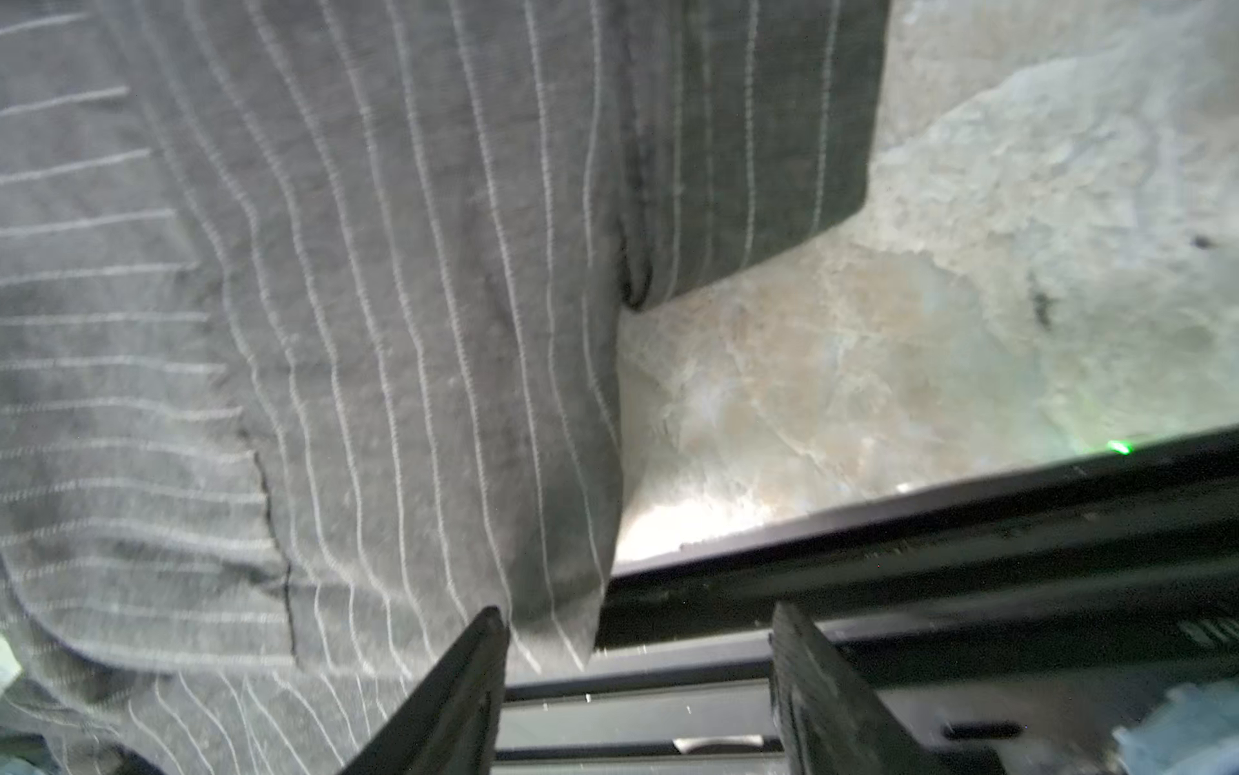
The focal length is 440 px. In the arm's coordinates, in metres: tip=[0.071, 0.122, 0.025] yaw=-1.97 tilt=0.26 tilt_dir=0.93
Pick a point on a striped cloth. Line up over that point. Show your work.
Striped cloth: at (342, 216)
Going straight down, the gripper lands at: (649, 558)
Gap right in the image ≈ -0.054 m
Gap up in the image ≈ 0.078 m
Image right, in the arm's axes = (cos(yaw), sin(yaw)) = (cos(-1.97), sin(-1.97)) = (-0.389, -0.921)
Image up, in the arm's axes = (-sin(yaw), cos(yaw)) = (0.921, -0.389)
Move = gap right × image right + gap up × image up = -0.054 × (-0.389, -0.921) + 0.078 × (0.921, -0.389) = (0.093, 0.019) m
Target = tip + move = (0.071, 0.122) + (0.093, 0.019) = (0.164, 0.141) m
Length of the move = √(0.093² + 0.019²) = 0.095 m
Lined up already (within 0.02 m)? 0.095 ≥ 0.02, so no
